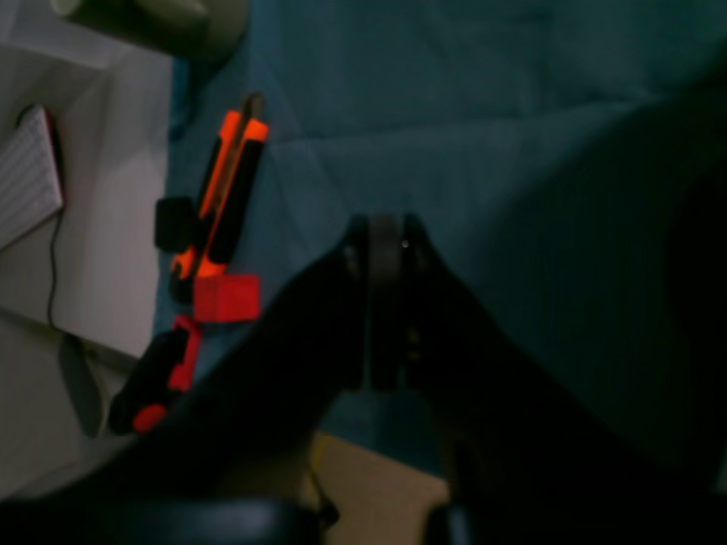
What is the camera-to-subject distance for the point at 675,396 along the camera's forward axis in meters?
0.139

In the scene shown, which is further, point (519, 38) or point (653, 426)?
point (519, 38)

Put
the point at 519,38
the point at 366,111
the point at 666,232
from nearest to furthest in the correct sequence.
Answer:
the point at 666,232, the point at 519,38, the point at 366,111

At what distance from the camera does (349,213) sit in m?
0.238

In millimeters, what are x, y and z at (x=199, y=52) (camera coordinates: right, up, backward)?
(-117, 157, -300)

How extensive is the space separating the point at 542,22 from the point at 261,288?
0.720 ft

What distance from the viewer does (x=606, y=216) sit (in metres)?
0.154

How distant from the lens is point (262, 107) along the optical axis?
11.17 inches

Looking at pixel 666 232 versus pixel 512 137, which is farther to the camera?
pixel 512 137

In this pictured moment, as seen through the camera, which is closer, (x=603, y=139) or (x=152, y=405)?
(x=603, y=139)

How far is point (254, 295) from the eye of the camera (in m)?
0.281

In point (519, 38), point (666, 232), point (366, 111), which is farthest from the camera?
point (366, 111)

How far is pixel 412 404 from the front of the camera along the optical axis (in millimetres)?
210

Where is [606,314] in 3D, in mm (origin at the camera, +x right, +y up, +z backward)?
(94, -16, -154)

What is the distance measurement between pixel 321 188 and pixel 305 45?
0.096 metres

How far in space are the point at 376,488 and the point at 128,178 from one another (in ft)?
3.373

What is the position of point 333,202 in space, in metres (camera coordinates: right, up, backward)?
(-0.017, 0.042, -0.247)

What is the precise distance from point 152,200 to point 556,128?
1.138 feet

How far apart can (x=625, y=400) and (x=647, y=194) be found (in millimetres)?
77

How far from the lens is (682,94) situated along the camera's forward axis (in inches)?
5.50

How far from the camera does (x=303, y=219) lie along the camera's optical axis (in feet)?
0.862

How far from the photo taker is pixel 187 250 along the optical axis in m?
0.305

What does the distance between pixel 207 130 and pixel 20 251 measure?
19.50 inches
